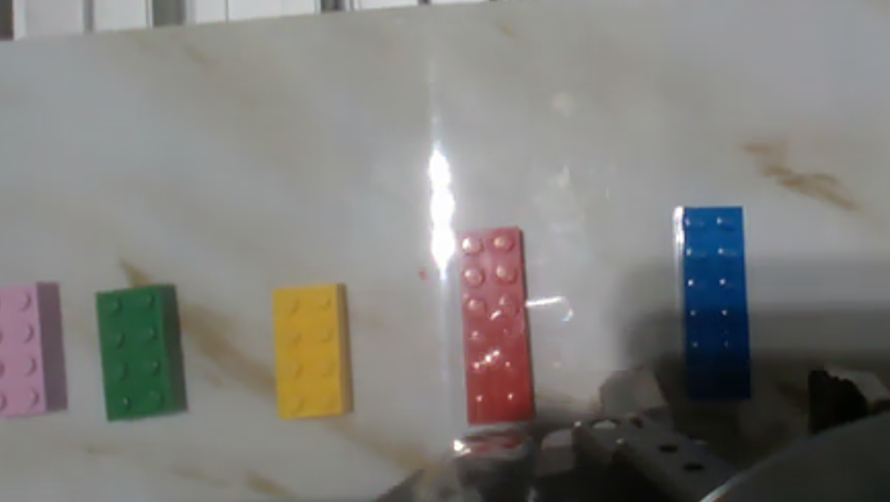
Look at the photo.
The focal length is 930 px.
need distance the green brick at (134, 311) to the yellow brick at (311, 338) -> ~4.4 cm
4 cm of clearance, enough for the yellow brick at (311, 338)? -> yes
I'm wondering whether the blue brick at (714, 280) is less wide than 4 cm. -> yes
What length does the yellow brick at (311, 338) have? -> Around 3.2 cm, longest side.
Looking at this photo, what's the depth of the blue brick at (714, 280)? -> Approximately 23.5 cm.
